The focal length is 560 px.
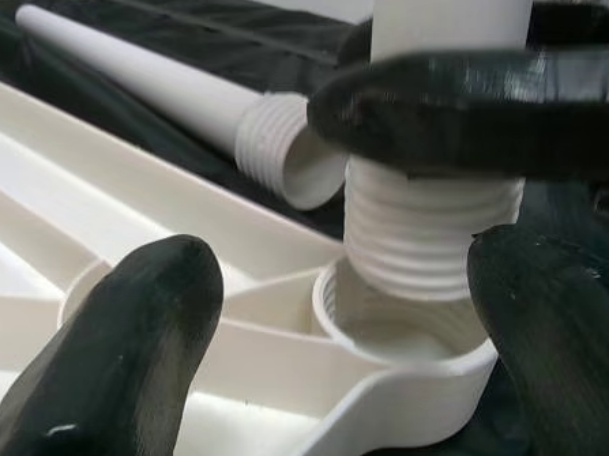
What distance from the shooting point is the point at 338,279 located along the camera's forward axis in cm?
17.2

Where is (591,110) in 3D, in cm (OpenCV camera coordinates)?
(5.0, -2.1, 9.6)

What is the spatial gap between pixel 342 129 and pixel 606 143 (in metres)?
0.050

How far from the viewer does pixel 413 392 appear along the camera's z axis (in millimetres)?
147

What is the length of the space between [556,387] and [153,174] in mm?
193

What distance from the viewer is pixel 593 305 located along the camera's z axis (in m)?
0.068

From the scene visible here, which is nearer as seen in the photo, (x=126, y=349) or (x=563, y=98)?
(x=126, y=349)

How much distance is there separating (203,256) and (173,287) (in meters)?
0.017

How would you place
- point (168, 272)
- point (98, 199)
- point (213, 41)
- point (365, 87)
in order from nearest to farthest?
point (168, 272) < point (365, 87) < point (98, 199) < point (213, 41)

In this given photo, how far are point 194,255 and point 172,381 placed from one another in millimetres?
26

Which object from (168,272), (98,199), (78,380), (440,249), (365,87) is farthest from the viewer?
(98,199)

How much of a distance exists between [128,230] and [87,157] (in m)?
0.052

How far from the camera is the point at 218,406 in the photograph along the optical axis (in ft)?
0.528

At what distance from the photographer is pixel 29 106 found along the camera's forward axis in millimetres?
286

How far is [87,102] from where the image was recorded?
13.12 inches

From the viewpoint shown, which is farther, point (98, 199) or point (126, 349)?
point (98, 199)

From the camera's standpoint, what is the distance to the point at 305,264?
0.624ft

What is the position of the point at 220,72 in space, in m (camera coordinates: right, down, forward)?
(-0.060, -0.111, 0.391)

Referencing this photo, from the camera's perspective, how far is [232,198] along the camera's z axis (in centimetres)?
20.7

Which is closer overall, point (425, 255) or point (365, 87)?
point (365, 87)

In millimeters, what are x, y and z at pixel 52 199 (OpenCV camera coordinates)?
(-114, -13, 249)

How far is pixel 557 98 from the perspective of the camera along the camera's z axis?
3.79 inches
